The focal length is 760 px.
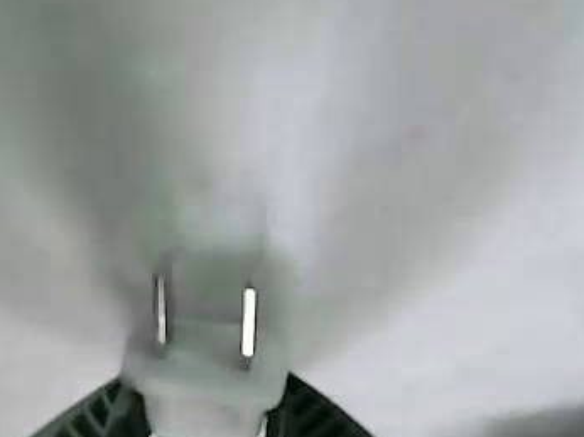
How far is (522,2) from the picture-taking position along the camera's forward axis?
8.7cm

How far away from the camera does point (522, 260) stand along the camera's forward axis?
0.108m

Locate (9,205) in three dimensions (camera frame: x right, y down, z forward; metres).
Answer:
(-0.041, -0.002, 0.109)

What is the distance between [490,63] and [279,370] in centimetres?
5.1

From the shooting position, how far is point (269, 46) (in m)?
0.092

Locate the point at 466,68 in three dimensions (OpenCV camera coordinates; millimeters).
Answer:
(20, -17, 92)

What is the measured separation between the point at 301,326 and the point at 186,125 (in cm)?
3.8

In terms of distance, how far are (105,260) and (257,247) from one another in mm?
24

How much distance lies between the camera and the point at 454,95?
94mm

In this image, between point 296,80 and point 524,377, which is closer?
point 296,80

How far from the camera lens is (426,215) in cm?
10.5

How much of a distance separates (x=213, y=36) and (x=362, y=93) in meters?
0.019

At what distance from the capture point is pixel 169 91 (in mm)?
96

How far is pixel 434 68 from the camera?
3.64 inches

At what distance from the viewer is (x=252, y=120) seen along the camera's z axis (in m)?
0.098

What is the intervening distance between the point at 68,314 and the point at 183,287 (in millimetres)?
21

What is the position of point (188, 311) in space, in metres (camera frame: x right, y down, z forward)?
(-0.016, 0.014, 0.115)

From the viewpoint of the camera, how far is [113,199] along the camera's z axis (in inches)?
4.21

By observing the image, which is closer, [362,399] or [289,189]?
[289,189]
